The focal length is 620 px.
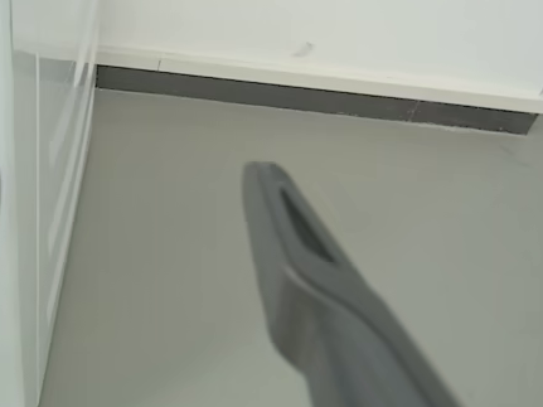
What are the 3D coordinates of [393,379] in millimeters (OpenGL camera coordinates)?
(13, -20, -81)

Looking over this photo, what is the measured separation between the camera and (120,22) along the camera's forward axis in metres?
0.871

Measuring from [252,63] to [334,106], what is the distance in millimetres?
152

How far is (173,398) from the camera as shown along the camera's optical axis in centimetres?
61.9

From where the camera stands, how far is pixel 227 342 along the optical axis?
26.82 inches

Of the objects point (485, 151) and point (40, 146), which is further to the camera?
point (485, 151)

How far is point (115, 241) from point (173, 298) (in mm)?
102

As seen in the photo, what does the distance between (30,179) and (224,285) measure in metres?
0.413

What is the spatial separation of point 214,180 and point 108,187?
0.474 ft

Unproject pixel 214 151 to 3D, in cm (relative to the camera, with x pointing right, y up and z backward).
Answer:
(-8.1, 7.5, -89.6)

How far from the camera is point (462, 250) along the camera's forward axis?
2.828ft

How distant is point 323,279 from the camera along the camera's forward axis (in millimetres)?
94

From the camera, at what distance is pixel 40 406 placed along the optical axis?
576 millimetres

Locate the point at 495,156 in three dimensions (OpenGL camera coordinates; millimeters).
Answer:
(320, 73, -1024)

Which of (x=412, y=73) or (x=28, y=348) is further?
(x=412, y=73)

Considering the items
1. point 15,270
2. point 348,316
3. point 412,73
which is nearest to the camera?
point 348,316

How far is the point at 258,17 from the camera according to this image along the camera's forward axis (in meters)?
0.889

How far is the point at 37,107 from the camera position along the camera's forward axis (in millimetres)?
326

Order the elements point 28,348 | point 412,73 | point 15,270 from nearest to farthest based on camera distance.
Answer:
point 15,270
point 28,348
point 412,73

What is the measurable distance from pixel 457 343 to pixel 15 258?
54.9cm

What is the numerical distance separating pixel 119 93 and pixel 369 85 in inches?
14.81

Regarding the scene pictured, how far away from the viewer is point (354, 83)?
3.177 ft
